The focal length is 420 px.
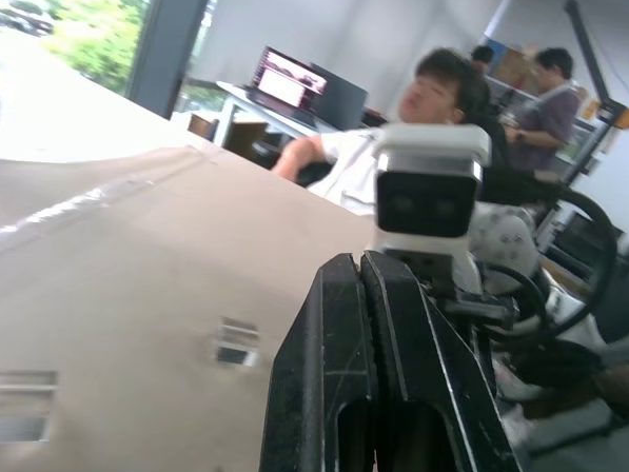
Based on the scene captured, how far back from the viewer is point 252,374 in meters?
0.291

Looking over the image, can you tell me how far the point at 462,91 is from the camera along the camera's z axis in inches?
40.66

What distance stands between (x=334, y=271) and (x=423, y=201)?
108 mm

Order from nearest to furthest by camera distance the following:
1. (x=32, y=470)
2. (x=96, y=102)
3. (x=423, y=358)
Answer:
(x=423, y=358)
(x=32, y=470)
(x=96, y=102)

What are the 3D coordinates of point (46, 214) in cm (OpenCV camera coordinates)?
(-22.3, -1.8, 34.7)

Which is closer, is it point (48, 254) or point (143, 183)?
point (48, 254)

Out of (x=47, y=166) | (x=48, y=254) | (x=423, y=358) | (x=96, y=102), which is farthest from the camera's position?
(x=96, y=102)

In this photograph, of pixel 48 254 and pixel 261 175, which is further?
pixel 261 175

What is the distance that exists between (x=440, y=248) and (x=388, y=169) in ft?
0.155

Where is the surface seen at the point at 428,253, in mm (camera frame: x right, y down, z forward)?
(52, 8, 192)

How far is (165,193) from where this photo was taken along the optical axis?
480mm

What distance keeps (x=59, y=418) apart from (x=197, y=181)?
1.263 ft

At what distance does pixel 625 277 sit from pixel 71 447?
0.387 meters

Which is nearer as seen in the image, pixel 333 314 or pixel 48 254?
pixel 333 314

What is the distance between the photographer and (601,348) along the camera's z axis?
0.313m

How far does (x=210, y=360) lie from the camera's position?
0.286 meters

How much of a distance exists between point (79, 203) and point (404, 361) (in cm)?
39.8

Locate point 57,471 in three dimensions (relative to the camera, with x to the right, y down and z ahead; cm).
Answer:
(-11.6, 10.7, 18.6)

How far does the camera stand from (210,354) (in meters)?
0.291

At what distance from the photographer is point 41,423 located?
199 millimetres

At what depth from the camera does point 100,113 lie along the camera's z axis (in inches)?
23.25

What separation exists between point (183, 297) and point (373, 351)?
29.3 centimetres

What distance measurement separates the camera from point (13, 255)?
0.289 meters
